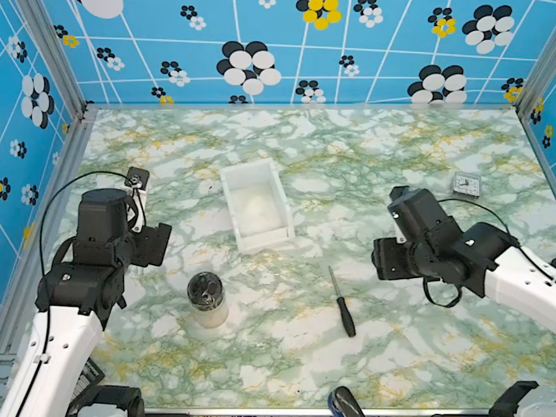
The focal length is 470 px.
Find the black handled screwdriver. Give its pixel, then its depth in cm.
(339, 298), 89.4 cm
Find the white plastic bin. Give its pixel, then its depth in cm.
(260, 210), 102.8 cm
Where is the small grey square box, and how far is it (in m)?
(469, 185), 1.042 m
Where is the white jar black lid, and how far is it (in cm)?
(205, 292), 79.8 cm
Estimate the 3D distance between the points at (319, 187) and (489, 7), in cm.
55.4
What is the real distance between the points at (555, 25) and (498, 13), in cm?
14.6
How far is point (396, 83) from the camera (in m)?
1.220
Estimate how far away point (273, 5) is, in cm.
104.9
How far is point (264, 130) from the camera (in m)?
1.179
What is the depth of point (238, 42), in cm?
112.6
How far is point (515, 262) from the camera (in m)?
0.544
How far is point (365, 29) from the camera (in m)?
1.092
